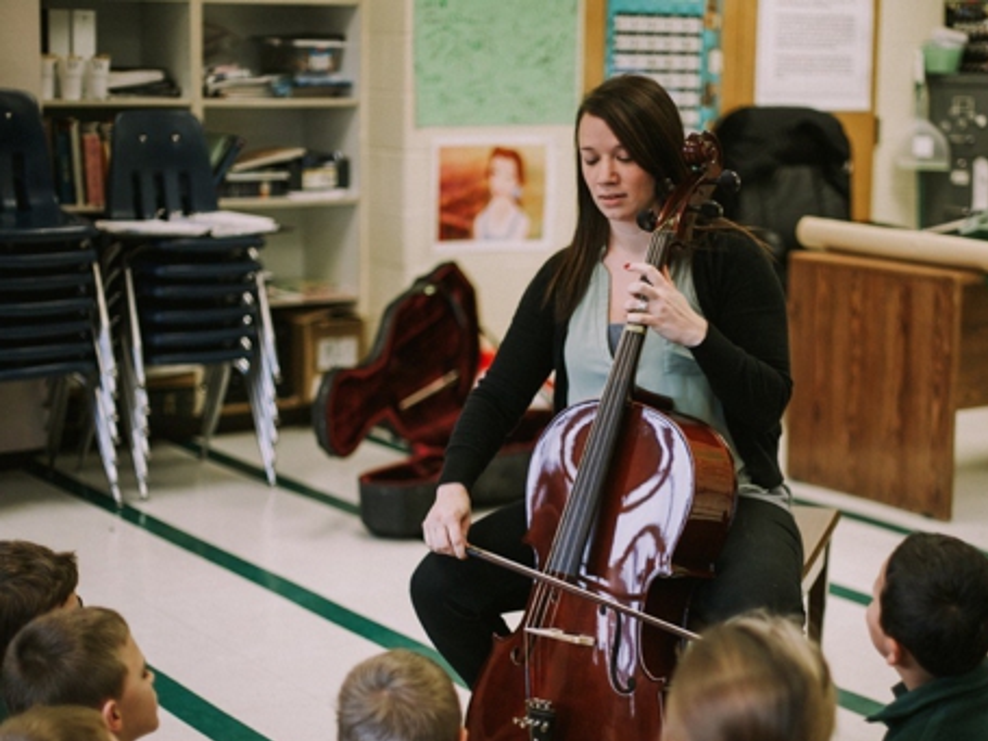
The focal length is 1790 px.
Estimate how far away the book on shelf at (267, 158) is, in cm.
585.2
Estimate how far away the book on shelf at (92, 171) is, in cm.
543.0
